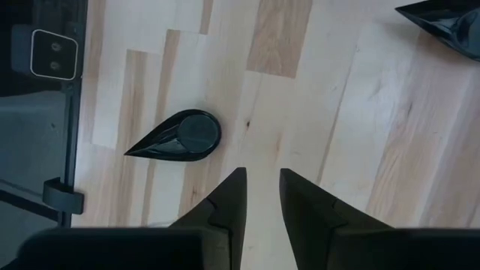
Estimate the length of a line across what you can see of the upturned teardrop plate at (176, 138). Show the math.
True size: about 4.4 cm
Edge pixels: (172, 115), (172, 160)
Size in the image = 160 - 115 = 45 px
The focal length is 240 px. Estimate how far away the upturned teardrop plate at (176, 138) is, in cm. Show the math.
Distance = focal length * true size / size in the image = 240 * 4.4 / 45 = 23.5 cm
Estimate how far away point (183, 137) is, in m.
0.23
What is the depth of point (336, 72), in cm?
21.0
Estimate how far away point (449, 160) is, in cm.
19.7
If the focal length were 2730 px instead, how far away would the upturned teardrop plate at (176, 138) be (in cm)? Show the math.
Distance = focal length * true size / size in the image = 2730 * 4.4 / 45 = 266.9 cm
